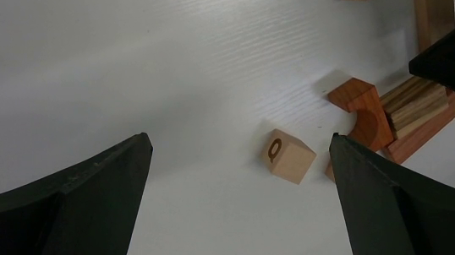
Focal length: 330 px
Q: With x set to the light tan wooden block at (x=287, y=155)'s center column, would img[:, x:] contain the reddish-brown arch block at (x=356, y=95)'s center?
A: yes
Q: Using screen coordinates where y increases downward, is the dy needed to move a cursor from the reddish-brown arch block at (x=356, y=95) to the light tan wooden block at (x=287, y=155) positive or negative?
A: positive
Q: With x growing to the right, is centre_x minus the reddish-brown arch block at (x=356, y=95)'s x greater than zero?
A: no
